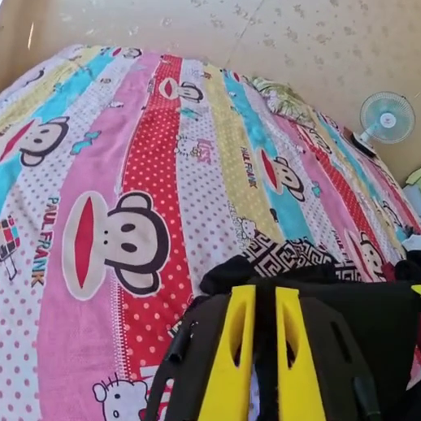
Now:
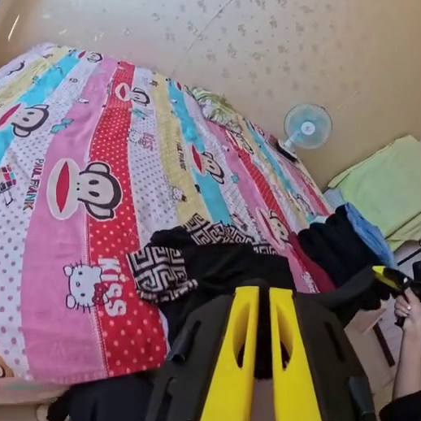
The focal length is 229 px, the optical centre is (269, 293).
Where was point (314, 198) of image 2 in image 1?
[400, 205]
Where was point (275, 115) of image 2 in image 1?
[349, 105]
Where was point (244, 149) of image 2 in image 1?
[320, 148]
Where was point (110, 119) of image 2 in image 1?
[151, 125]
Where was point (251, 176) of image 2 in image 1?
[334, 185]
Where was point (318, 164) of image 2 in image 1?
[398, 159]
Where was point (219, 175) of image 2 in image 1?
[298, 189]
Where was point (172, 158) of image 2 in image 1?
[238, 173]
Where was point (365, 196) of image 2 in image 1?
out of view
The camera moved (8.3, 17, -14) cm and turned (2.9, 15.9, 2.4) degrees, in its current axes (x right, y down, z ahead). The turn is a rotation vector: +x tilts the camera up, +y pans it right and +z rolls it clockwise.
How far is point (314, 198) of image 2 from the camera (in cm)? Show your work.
In image 1: (400, 205)
Lens distortion: too large to triangulate
Depth by eye: about 144.3 cm
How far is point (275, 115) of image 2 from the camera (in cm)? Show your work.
In image 1: (349, 105)
Lens distortion: too large to triangulate
Depth by eye: about 150.0 cm
